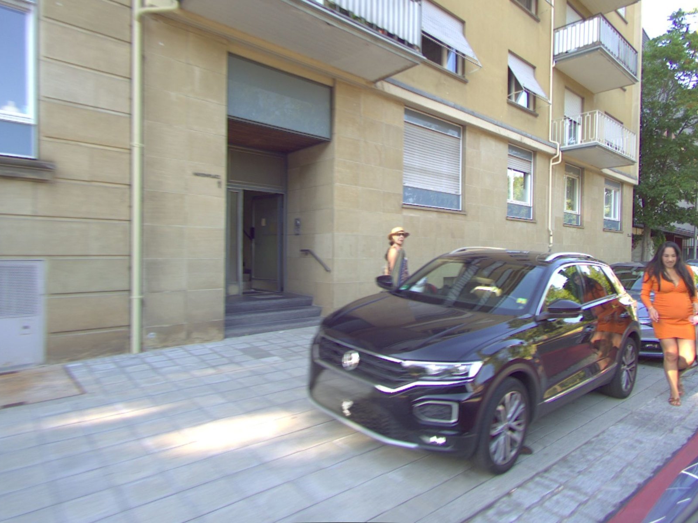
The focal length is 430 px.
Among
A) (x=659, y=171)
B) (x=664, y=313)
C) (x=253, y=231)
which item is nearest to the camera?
(x=664, y=313)

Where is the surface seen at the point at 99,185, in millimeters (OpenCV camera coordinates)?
(-3177, -927, 5478)

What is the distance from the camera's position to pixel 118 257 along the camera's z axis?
565 centimetres

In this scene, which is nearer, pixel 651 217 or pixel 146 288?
pixel 146 288

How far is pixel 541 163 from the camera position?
1372 centimetres

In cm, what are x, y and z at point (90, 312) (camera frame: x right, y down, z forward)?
(-329, 62, 548)

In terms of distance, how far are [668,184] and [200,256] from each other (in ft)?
70.7

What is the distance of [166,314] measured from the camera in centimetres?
609

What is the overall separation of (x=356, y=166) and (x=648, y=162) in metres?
19.3

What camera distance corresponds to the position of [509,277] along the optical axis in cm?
572

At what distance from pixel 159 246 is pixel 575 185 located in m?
15.6

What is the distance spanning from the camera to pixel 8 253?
4939 millimetres

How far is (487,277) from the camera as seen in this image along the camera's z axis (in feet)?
16.2

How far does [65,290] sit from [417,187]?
7.11 meters

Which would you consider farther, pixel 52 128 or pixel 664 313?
pixel 52 128

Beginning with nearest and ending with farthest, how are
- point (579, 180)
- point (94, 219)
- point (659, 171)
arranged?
point (94, 219), point (579, 180), point (659, 171)

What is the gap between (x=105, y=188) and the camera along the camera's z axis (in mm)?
5529

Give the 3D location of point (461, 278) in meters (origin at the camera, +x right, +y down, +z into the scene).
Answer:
(1.32, 0.19, 5.10)

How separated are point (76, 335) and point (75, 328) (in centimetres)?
9

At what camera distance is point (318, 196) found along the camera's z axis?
332 inches

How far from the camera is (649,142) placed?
70.7ft

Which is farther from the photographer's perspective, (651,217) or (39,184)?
(651,217)

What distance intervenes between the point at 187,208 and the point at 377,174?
400 centimetres
